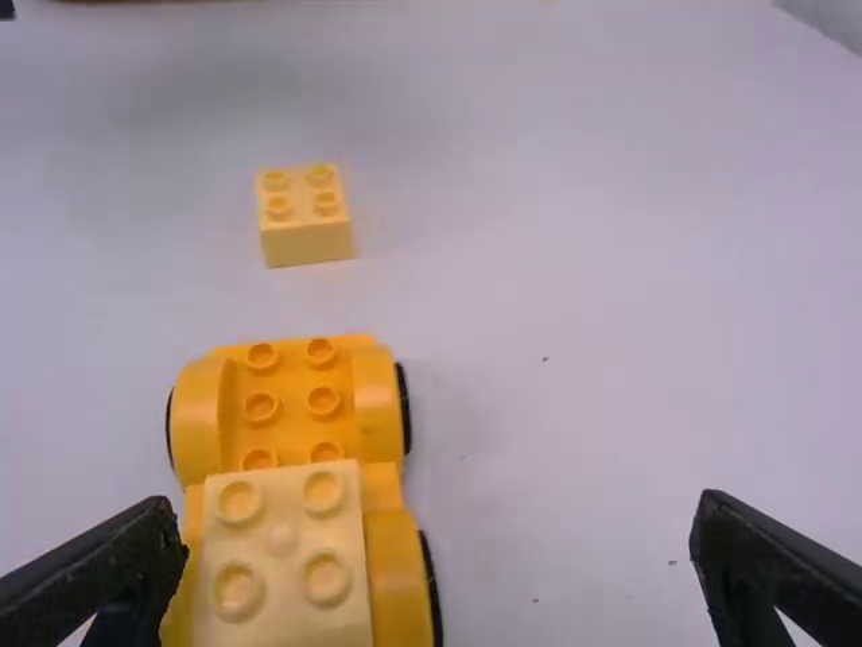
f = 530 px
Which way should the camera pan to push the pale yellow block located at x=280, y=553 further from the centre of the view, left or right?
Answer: right
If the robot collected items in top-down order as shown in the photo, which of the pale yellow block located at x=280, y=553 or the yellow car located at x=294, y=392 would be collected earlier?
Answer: the yellow car
